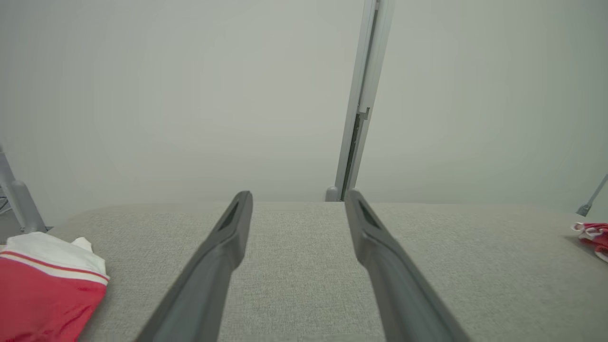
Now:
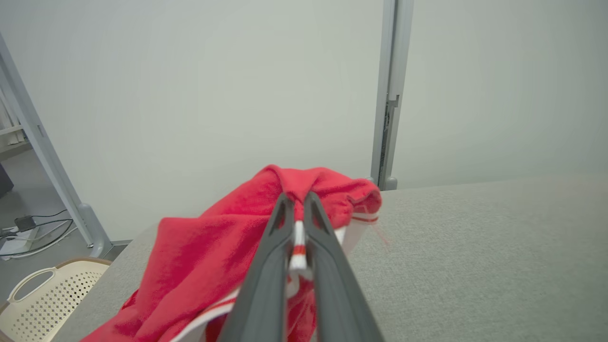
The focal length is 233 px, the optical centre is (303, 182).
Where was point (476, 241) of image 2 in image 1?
[417, 263]
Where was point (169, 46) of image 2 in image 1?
[132, 21]
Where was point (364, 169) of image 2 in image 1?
[329, 178]
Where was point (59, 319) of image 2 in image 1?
out of view
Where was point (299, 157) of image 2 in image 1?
[262, 158]
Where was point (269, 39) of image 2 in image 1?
[241, 30]
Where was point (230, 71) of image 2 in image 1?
[196, 58]
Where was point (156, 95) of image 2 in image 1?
[112, 72]
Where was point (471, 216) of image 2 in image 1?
[418, 237]
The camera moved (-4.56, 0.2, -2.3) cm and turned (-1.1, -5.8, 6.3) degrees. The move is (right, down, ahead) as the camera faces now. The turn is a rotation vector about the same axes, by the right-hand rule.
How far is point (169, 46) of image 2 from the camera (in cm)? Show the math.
Same point in image 1: (132, 21)
Lens distortion: too large to triangulate
Depth: about 57.3 cm
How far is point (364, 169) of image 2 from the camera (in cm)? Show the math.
Same point in image 1: (329, 178)
Lens distortion: small
Without the rotation = (329, 178) rotated by (1.1, 5.8, -6.3) degrees = (352, 169)
Disparity in x = 352 - 364 = -12 px
Pixels from centre = 352 - 303 = 49 px
Depth = (focal length * move right - pixels from centre * move ahead) / disparity = (233 * (-4.56) - 49 * (-2.3)) / (-12) = (-1062.48 - (-112.7)) / (-12) = -949.78 / (-12) = 79.1 cm
